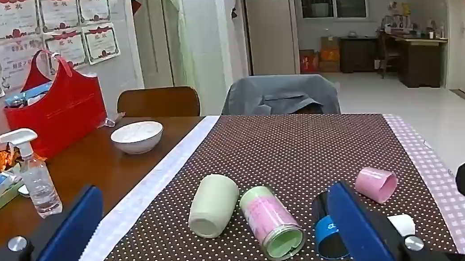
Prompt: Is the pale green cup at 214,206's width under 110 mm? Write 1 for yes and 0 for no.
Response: 1

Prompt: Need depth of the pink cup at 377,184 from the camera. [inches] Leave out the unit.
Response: 17.2

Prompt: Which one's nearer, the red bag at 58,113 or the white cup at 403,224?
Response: white cup

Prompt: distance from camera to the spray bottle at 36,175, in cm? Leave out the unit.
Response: 50.2

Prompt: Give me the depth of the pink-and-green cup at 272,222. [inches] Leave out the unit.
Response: 14.9

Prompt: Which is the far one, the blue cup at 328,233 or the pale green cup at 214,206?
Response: pale green cup

